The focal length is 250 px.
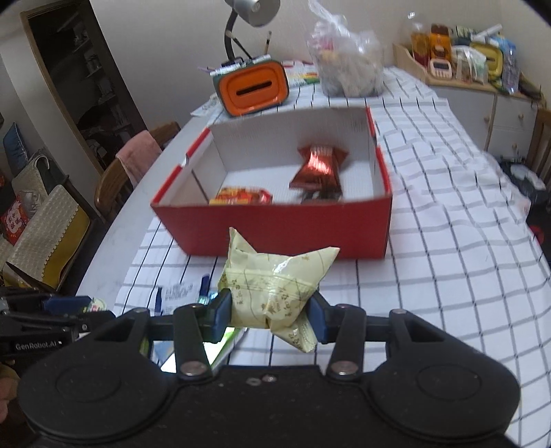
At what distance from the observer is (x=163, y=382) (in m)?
0.05

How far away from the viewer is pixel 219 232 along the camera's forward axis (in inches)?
11.99

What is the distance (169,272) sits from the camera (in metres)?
0.36

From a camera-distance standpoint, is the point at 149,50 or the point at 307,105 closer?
the point at 307,105

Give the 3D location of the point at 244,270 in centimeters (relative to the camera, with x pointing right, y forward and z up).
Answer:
(-1.4, 13.8, -1.9)

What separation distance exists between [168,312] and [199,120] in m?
0.68

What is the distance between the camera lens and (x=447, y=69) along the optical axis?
1.801ft

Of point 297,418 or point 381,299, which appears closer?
point 297,418

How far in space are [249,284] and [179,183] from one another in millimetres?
264

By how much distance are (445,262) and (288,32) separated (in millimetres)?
1012

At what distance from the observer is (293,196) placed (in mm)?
401

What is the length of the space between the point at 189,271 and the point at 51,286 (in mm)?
1723

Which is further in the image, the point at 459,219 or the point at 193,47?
the point at 193,47

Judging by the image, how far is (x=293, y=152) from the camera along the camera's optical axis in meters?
0.43

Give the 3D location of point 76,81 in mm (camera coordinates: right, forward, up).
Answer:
(-2548, 2177, 2016)

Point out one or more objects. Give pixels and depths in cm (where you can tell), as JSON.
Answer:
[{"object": "open red box", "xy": [276, 234], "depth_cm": 28.5}, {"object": "shiny red-brown packet", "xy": [319, 167], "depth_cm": 36.1}, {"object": "orange-yellow packet", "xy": [241, 197]}, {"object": "white-blue packet", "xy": [177, 293], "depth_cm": 31.3}, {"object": "pale yellow snack packet", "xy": [272, 286], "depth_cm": 12.9}, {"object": "clear plastic bag", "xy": [348, 69]}]

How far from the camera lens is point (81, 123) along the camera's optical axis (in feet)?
8.92

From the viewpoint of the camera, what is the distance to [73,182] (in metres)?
1.59
